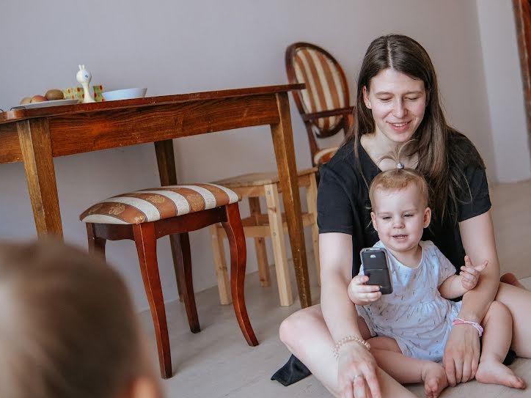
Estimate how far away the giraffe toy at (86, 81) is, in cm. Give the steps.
Opposite edges: (81, 64), (87, 103)
Actual span ~ 12.2 cm
Apparent span = sqrt((87 - 81)**2 + (103 - 64)**2) = 39 px
Focal length ~ 720 px
Depth = focal length * actual span / apparent span = 720 * 12.2 / 39 = 225.2 cm
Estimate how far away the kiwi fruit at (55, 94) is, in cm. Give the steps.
Opposite edges: (44, 95), (64, 93)
Actual span ~ 6.0 cm
Apparent span = sqrt((64 - 44)**2 + (95 - 93)**2) = 20 px
Depth = focal length * actual span / apparent span = 720 * 6.0 / 20 = 216.0 cm
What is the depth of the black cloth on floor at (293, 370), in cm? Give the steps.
Opposite edges: (294, 355), (272, 380)
Actual span ~ 9.0 cm
Apparent span = sqrt((294 - 272)**2 + (380 - 355)**2) = 33 px
Depth = focal length * actual span / apparent span = 720 * 9.0 / 33 = 196.4 cm
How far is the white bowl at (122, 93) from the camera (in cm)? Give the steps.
Opposite edges: (102, 96), (147, 91)
Actual span ~ 13.9 cm
Apparent span = sqrt((147 - 102)**2 + (96 - 91)**2) = 45 px
Depth = focal length * actual span / apparent span = 720 * 13.9 / 45 = 222.4 cm
